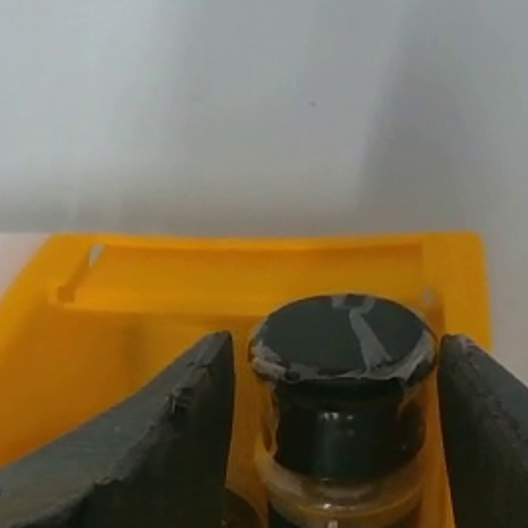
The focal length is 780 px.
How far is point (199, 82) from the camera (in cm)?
24.5
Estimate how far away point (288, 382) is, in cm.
12.5
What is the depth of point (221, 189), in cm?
24.2
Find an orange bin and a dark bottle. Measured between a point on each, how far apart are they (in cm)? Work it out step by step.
Orange bin: at (104, 308), depth ≈ 20.7 cm
Dark bottle: at (342, 362), depth ≈ 12.7 cm
Difference across the image ≈ 6.4 cm
Depth difference = 20.7 - 12.7 = 8.0 cm
Straight-line distance = √(difference across the image² + depth difference²) = √(6.4² + 8.0²) = 10.2 cm
